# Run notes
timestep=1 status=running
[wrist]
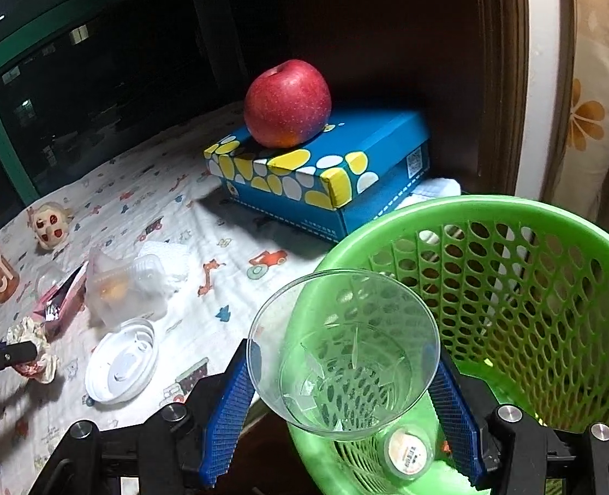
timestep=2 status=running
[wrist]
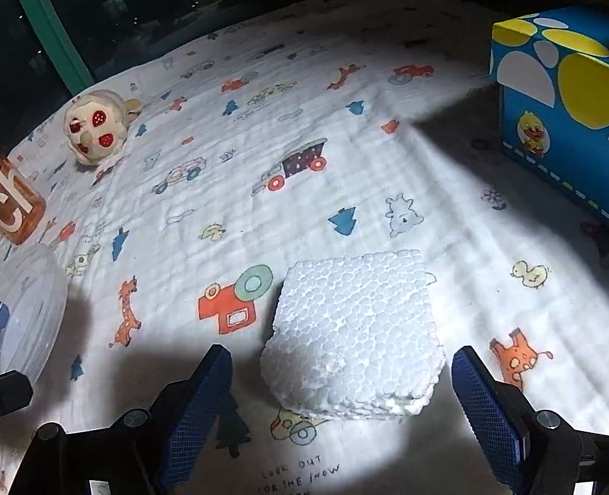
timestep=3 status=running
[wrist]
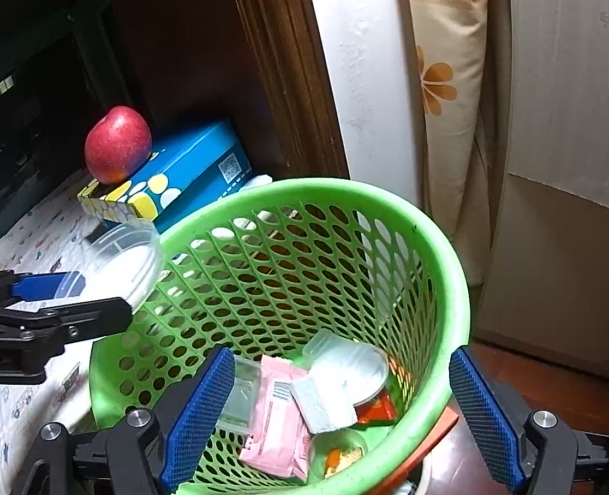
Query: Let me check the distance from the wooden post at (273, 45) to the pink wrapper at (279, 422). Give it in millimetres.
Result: 377 millimeters
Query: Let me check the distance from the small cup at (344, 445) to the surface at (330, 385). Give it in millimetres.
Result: 74 millimeters
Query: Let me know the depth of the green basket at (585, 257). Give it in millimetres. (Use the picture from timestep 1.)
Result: 203 millimeters
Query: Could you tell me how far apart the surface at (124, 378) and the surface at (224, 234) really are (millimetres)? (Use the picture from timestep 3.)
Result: 163 millimeters
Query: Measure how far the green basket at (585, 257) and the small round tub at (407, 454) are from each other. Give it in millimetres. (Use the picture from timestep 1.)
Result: 265 millimeters
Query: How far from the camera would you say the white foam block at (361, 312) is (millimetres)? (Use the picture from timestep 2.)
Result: 117 millimeters
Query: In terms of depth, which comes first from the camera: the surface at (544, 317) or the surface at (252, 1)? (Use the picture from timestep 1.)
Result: the surface at (544, 317)
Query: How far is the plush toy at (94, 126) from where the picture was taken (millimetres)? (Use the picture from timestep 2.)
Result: 306 millimeters
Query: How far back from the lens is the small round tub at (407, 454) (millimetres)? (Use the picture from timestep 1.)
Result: 298 millimeters
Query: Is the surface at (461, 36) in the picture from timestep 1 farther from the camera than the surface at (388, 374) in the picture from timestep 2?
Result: yes
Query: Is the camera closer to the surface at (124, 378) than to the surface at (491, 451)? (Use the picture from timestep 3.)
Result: no
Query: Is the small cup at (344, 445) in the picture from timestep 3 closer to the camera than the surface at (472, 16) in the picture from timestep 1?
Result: no
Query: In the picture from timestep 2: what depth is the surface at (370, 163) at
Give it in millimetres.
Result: 200 millimeters
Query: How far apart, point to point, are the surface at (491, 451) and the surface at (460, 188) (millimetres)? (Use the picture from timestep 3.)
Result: 636 millimeters
